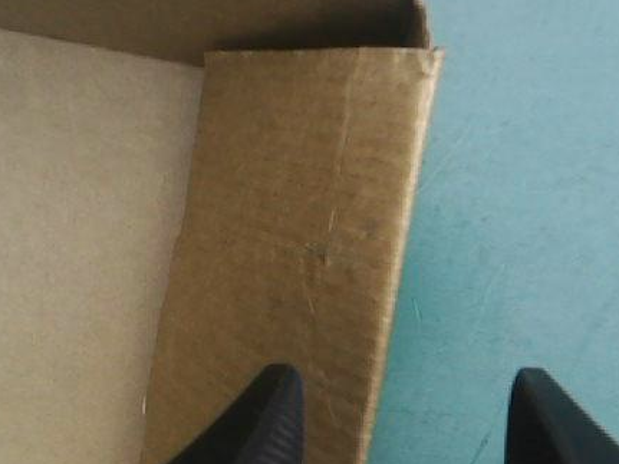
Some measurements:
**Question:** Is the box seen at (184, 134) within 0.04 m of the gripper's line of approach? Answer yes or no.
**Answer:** No

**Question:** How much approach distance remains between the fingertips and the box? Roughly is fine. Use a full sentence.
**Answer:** Measured along the approach axis, the fingertips are short of the box by 0.14 m.

